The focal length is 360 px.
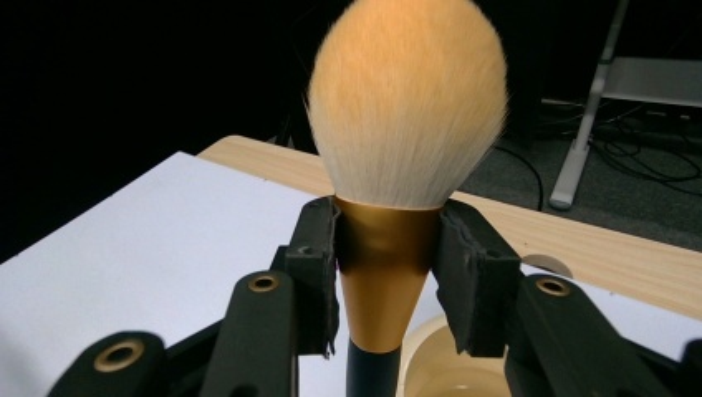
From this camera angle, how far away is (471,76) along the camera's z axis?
0.071 metres

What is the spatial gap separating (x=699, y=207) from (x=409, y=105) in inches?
62.98

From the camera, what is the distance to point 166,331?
1.078ft

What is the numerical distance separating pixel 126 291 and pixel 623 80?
5.154 feet

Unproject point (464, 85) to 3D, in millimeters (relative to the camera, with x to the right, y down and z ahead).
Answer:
(22, -22, 71)

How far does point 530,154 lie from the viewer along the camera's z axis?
5.051ft

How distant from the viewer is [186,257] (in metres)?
0.399

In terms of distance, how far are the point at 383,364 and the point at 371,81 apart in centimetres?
8.6

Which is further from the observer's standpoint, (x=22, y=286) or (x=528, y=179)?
(x=528, y=179)

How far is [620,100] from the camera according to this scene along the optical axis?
1.474 meters

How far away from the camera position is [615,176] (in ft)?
4.440

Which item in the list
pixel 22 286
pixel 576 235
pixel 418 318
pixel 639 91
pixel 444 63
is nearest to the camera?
pixel 444 63

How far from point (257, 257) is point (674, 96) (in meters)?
1.516

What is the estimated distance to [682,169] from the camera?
4.327ft

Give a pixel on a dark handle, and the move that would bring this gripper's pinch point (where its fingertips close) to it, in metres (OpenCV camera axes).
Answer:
(373,374), offset (-0.002, 0.050, 0.002)

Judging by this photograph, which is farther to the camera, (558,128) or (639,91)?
(558,128)

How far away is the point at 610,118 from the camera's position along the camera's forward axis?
147.9cm

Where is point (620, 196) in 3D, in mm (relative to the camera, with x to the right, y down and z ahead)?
(965, -8, 1279)
